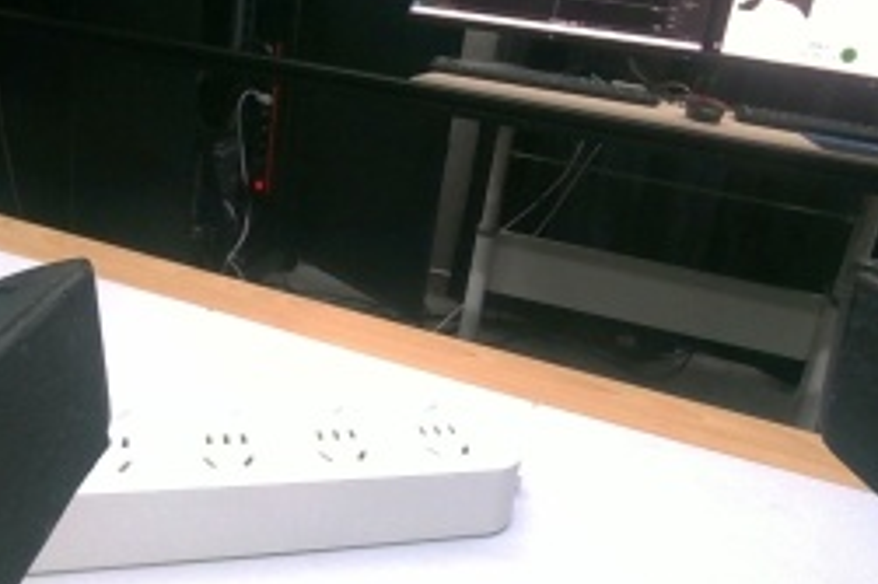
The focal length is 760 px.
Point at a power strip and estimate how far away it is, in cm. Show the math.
Location: (239, 484)
Edges: (268, 413), (278, 549)
Size in the image = √((278 - 268)² + (549 - 413)²) = 136 px
Actual size ≈ 5.1 cm
Distance from the camera = focal length · actual size / size in the image = 760 · 5.1 / 136 = 28.5 cm
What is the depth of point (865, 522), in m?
0.35
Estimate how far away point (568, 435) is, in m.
0.39
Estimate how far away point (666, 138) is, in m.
1.14
